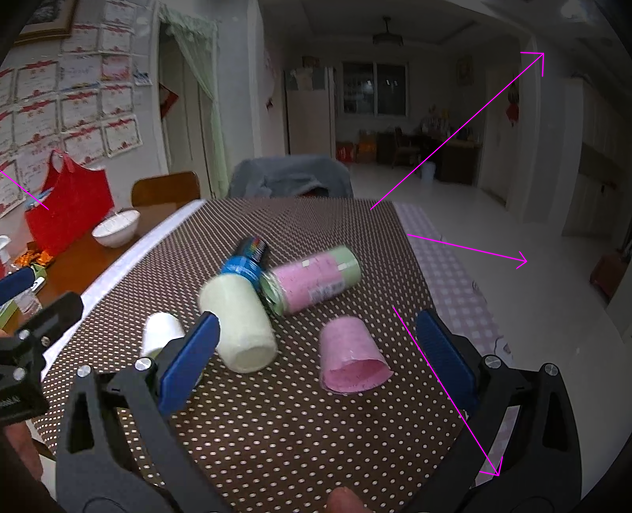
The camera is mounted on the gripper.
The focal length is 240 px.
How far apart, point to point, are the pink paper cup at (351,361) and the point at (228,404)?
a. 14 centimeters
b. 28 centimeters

a.

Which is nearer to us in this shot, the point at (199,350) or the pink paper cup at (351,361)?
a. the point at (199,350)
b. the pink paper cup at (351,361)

a.

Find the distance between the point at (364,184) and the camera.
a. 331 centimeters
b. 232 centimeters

a.

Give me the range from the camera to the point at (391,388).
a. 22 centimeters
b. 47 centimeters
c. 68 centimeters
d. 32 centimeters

a.

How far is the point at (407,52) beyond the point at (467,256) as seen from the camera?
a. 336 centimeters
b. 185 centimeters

b.

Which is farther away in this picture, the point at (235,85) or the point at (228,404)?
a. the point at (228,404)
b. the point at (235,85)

b.

